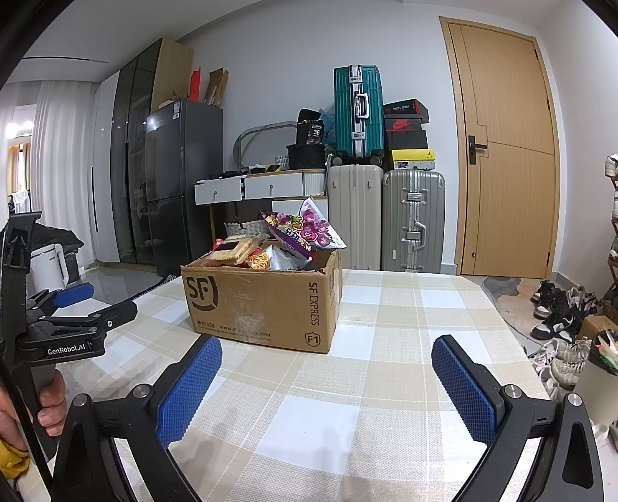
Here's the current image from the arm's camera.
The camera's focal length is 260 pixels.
camera proximity the spot at <306, 461> vs the spot at <271, 332>: the spot at <306, 461>
greater camera distance (the spot at <359, 320>, the spot at <364, 257>): the spot at <364, 257>
distance camera to the spot at <211, 297>: 30.0 centimeters
3D dist the spot at <211, 297> to the spot at <364, 257>: 122.2 centimeters
